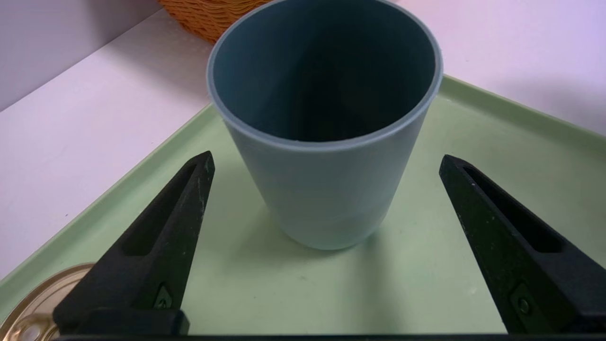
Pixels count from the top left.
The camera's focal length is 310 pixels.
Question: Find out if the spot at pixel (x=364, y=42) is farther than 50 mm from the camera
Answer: yes

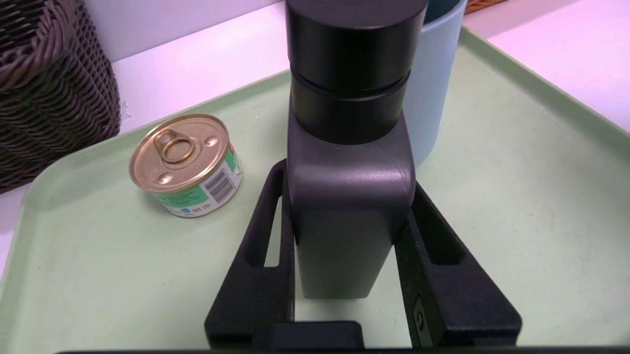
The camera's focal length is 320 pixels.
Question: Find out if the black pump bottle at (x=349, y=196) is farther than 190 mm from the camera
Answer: no

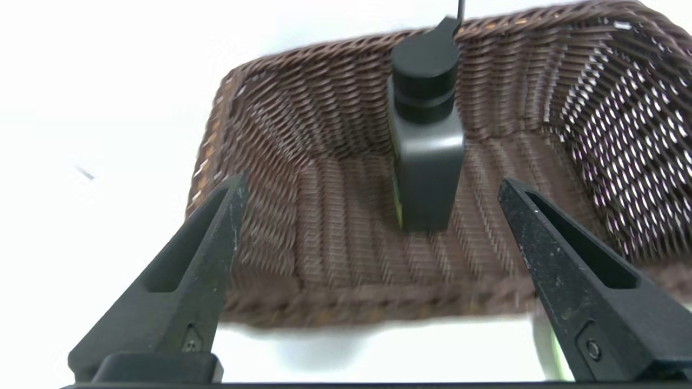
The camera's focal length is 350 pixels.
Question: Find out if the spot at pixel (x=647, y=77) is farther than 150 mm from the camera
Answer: yes

